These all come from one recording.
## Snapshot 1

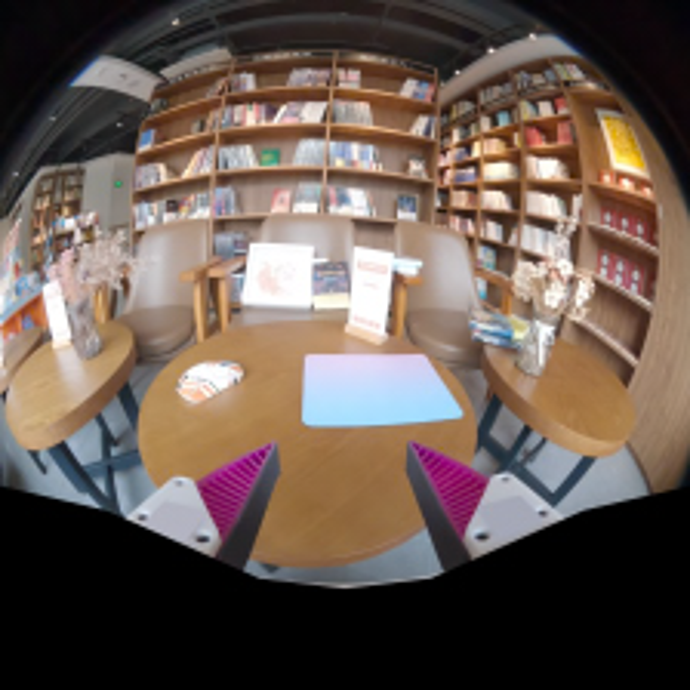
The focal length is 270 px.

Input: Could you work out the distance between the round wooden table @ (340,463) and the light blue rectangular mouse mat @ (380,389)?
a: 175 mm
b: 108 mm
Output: a
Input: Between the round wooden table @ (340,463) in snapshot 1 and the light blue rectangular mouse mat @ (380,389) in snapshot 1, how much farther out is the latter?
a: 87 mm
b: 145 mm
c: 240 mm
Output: b
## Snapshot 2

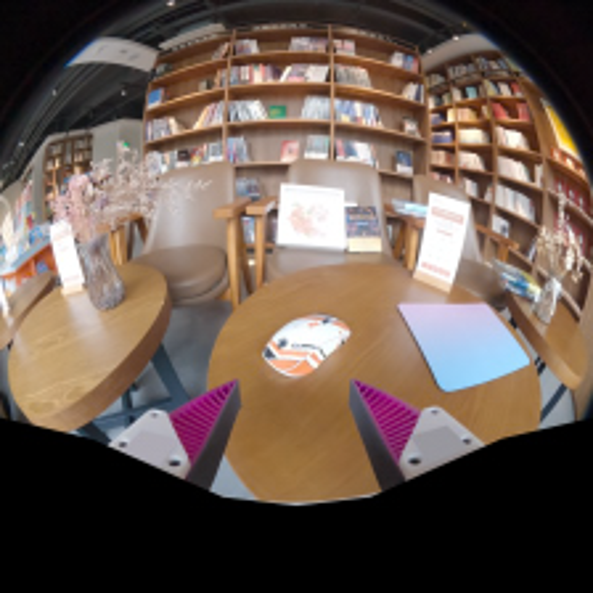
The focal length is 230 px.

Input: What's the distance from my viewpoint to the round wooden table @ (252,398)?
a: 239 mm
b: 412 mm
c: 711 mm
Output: a
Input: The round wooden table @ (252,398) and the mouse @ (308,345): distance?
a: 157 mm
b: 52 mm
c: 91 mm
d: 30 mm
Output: c
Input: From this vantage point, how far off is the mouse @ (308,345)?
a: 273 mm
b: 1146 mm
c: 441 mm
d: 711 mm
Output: a
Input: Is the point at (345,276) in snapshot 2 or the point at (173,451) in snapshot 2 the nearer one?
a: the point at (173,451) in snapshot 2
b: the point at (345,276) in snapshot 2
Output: a
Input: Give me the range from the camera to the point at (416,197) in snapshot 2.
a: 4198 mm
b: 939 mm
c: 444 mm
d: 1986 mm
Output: b
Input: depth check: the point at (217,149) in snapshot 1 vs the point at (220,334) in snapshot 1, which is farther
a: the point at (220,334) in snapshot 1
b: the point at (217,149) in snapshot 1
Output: b
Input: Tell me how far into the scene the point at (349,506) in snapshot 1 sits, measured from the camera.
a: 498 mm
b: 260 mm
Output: b
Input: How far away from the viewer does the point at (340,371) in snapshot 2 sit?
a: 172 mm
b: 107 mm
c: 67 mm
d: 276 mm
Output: d
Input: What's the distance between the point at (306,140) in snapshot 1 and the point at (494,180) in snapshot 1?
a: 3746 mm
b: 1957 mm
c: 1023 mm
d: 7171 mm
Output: b
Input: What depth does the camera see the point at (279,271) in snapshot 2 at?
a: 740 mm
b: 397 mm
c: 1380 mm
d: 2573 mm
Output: a
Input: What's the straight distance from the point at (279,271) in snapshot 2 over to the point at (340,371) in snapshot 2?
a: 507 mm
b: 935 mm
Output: a
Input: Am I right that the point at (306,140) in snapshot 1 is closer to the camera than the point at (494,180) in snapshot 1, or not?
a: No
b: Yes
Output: b
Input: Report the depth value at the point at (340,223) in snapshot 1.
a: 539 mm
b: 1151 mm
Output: b
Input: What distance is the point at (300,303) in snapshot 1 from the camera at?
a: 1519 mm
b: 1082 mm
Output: b
